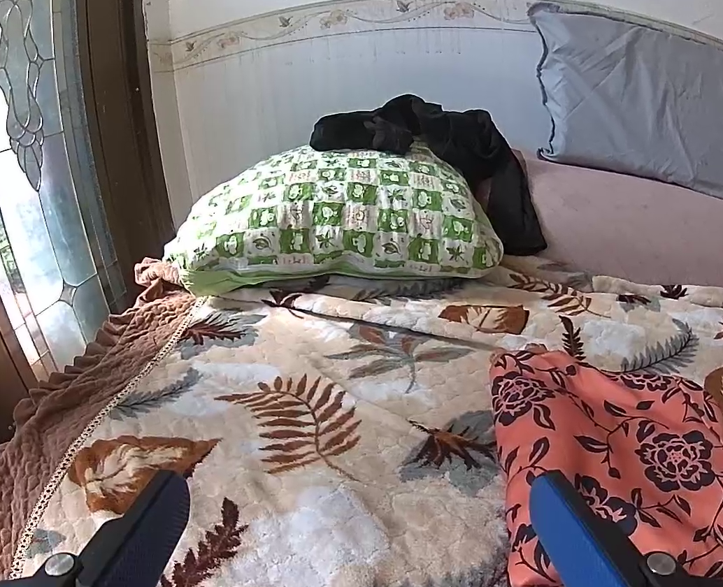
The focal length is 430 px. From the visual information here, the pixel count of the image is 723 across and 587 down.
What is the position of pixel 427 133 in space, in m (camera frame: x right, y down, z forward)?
(0.120, -0.298, 0.749)

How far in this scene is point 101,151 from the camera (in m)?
0.893

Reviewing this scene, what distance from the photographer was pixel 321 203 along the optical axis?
2.044 feet

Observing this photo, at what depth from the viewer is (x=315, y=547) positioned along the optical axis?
27.5 centimetres

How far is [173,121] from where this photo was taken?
110.8 cm

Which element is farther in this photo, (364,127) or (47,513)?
(364,127)

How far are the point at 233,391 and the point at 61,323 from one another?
0.655 metres

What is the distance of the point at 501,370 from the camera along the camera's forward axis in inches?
16.34

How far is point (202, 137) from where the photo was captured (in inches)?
45.03

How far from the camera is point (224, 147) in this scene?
114.6 cm

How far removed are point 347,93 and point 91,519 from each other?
1.012 meters

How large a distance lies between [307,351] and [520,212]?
44.5 centimetres

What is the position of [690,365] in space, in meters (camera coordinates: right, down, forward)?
(0.468, 0.082, 0.473)

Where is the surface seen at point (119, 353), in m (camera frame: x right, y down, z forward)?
(-0.348, 0.077, 0.545)

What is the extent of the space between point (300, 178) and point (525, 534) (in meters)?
0.574

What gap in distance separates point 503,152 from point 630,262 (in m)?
0.304

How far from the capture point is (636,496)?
0.246 m

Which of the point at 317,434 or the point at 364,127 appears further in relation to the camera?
the point at 364,127

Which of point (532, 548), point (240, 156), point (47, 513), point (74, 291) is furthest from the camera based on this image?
point (240, 156)

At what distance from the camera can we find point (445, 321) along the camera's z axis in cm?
55.0

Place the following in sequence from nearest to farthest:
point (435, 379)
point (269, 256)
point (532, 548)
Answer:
point (532, 548) → point (435, 379) → point (269, 256)

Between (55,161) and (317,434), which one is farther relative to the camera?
(55,161)

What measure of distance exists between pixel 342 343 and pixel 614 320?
427 millimetres
